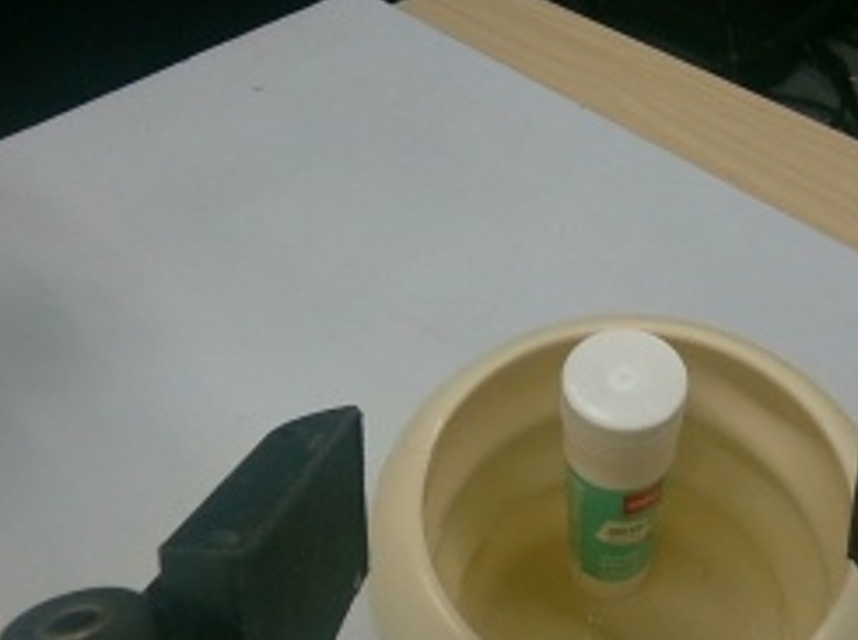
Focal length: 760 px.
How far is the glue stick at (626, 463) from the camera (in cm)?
15.8
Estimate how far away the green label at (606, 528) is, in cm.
18.8
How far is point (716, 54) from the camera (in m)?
1.444
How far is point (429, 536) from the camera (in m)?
0.139
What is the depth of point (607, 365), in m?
0.154
